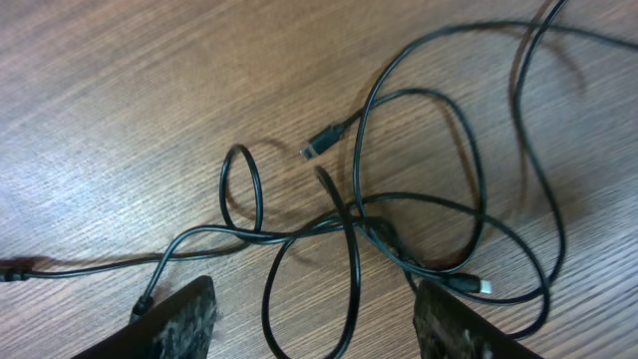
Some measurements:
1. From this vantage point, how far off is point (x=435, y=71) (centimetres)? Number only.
18.6
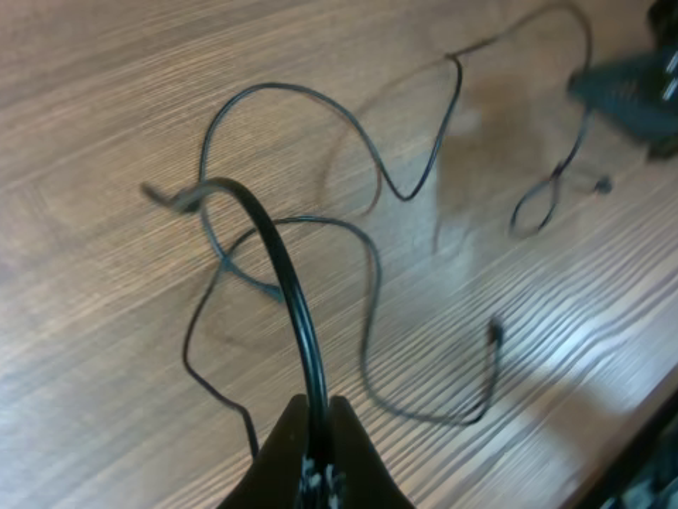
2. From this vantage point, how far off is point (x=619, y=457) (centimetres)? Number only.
44.5
